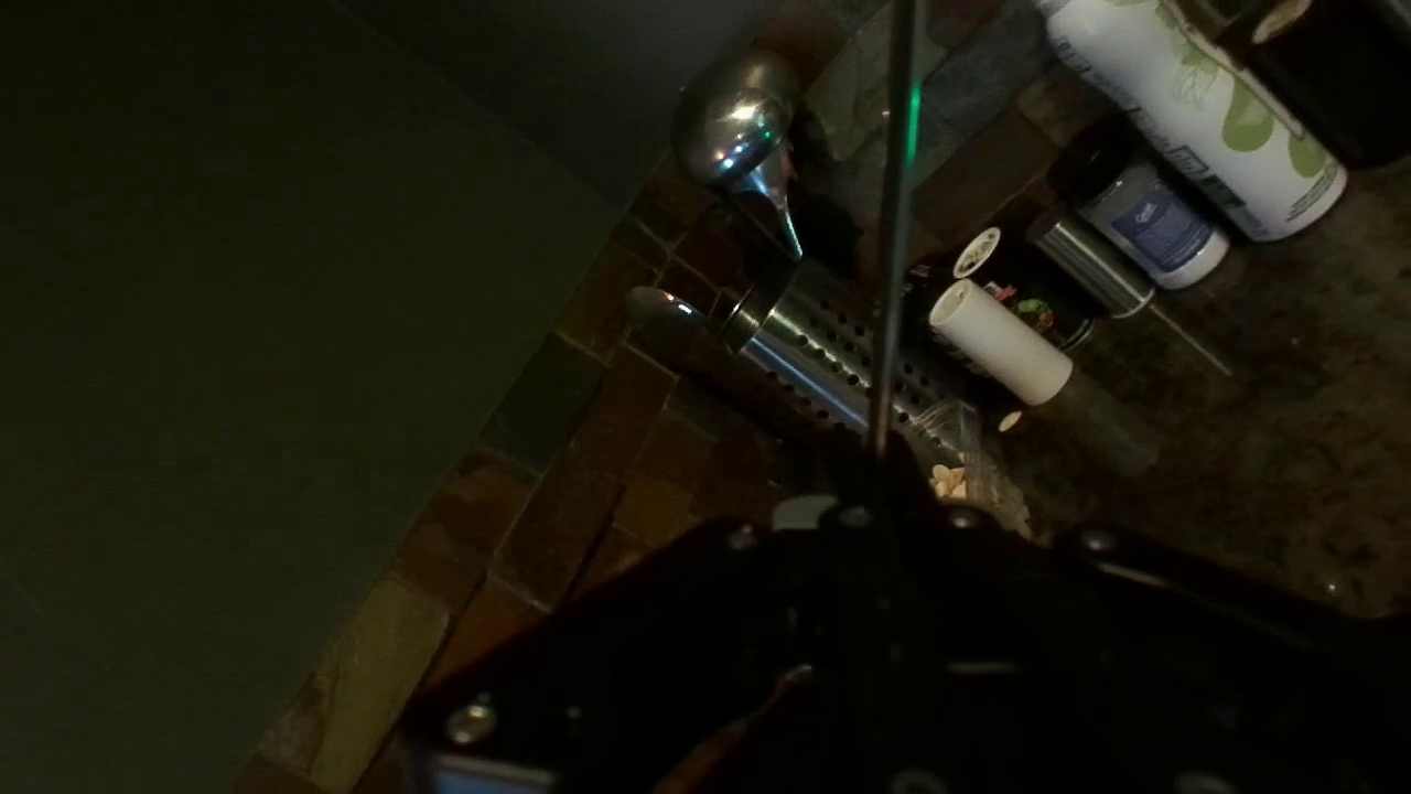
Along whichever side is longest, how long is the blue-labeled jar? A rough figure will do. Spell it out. one hundred ten millimetres
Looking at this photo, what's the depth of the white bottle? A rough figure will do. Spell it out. four hundred four millimetres
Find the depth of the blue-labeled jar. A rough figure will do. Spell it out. four hundred fifty-five millimetres
